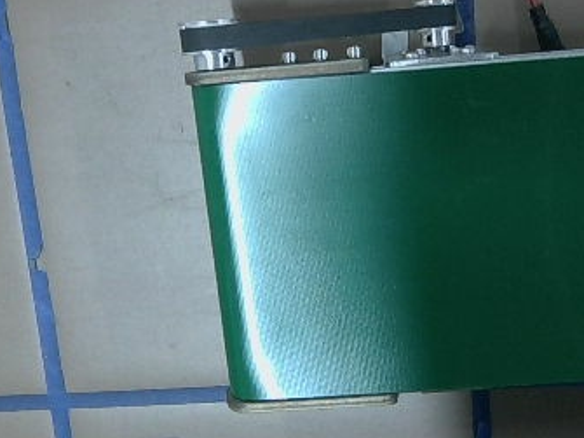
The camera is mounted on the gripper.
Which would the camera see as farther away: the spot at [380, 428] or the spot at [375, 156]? Looks like the spot at [380, 428].
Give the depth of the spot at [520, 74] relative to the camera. Around 33.4 cm.
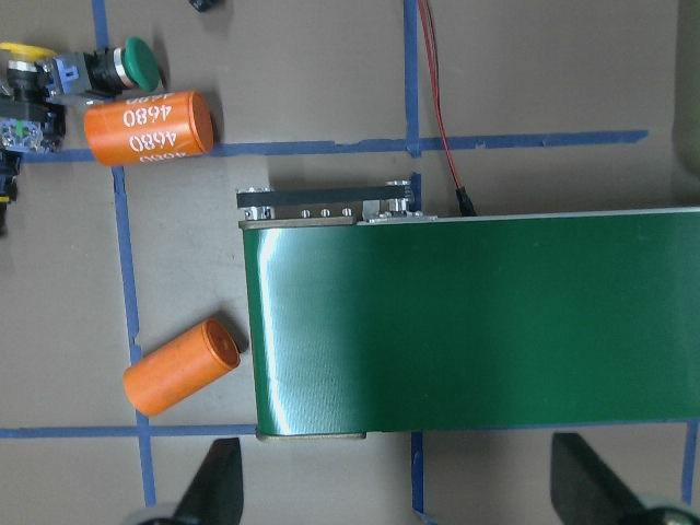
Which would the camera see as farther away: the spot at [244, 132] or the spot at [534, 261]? Looks like the spot at [244, 132].
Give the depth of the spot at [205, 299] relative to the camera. Around 42.7 cm.
